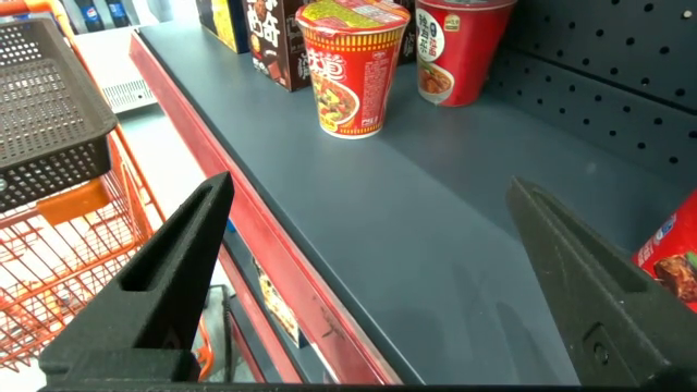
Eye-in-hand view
1. how far away is the grey shelf board seen at [436, 229] from the camera in this shot
Use m.
The grey shelf board seen at [436, 229] sits about 0.282 m away.
2. Judge whether point [379, 46] lies more than 0.1 m away from the camera.
yes
3. the depth at point [429, 50]? Use m.
The camera is 0.373 m from point [429, 50].
4. Going by depth from the camera, is point [202, 82] the nearer one relative to point [565, 87]?
no
5. how much deeper in the frame is point [248, 359] than point [457, 90]
Use m.
Depth difference is 0.565 m.
6. distance camera point [662, 137]
Use m.
Approximately 0.312 m.
